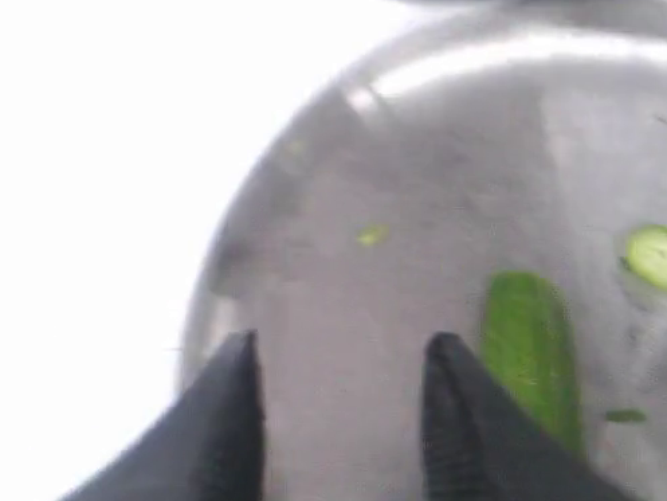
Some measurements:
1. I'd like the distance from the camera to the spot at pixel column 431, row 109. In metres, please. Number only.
0.247
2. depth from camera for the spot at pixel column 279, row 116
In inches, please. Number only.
10.1
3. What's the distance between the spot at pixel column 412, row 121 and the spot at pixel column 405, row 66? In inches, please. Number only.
0.9
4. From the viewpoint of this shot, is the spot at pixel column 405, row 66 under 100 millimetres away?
no
